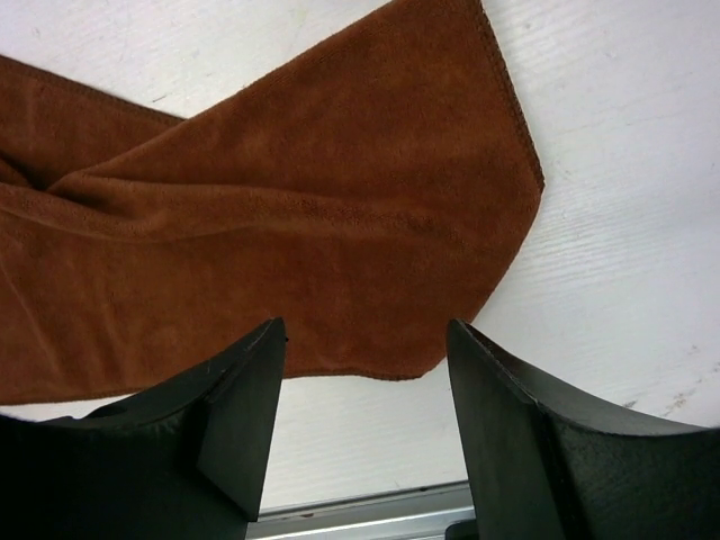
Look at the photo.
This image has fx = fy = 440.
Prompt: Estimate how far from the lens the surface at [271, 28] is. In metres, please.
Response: 0.222 m from the camera.

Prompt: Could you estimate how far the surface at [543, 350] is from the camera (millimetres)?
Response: Depth: 240 mm.

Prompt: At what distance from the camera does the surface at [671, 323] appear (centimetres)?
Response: It's roughly 22.3 cm from the lens.

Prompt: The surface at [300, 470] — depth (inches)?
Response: The camera is 11.6 in from the surface at [300, 470].

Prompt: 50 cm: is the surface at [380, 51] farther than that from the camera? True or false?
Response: false

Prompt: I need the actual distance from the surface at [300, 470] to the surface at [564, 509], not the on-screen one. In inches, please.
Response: approx 10.3 in

